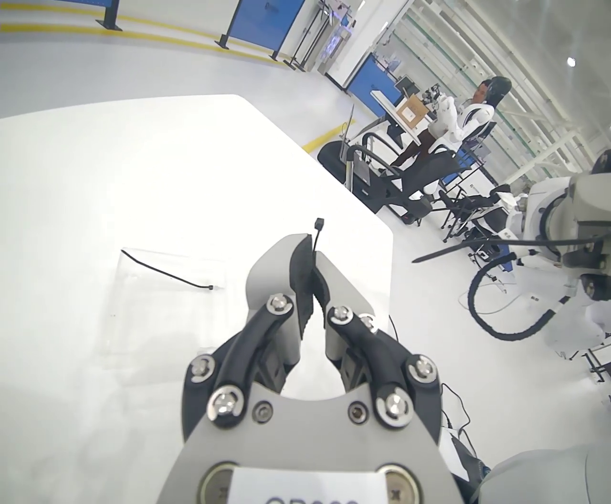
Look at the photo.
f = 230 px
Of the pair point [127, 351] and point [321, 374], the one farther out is point [321, 374].
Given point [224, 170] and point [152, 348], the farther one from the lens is point [224, 170].
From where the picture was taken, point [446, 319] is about 212 cm away.
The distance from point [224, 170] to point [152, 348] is 30 cm.
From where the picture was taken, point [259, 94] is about 239 cm away.
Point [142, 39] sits 163 cm from the camera.
